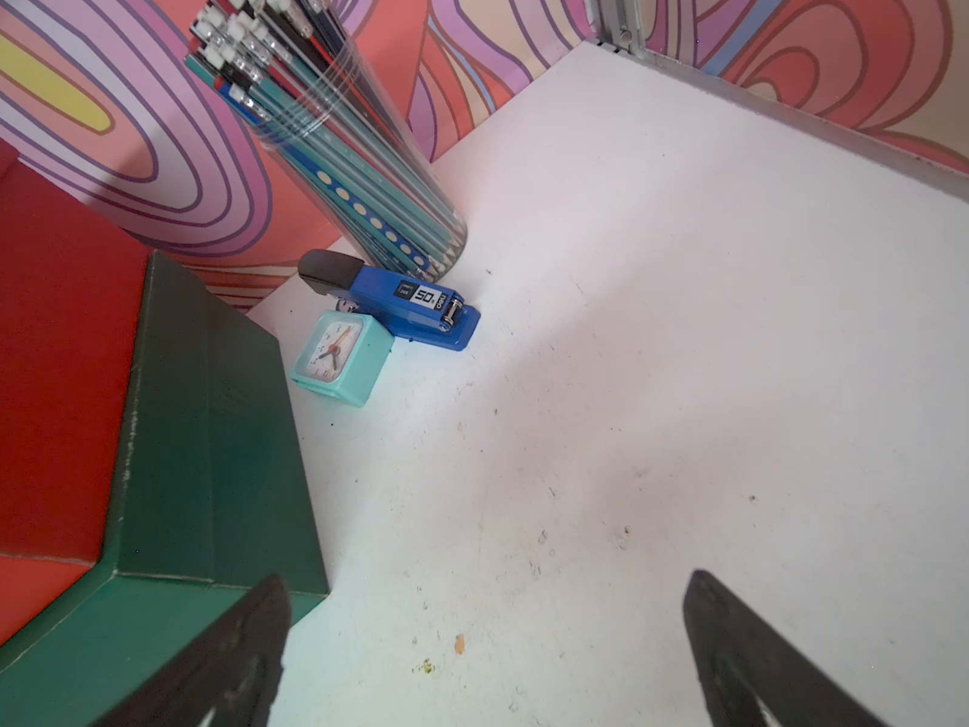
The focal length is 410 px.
Could you work out how far sideways the hand needs to shift to line up with the dark green shoebox? (Unit: cm) Answer: Left: 14.2 cm.
Left or right: which way must the jaws travel to line up with the small teal clock? Answer: Left.
How far ahead of the fingertips is the dark green shoebox, measured along the gripper's pointing direction? (Unit: cm) Answer: Roughly 8.7 cm.
Distance the end effector must still advance to draw even with the small teal clock? (Unit: cm) Answer: Roughly 20.8 cm.
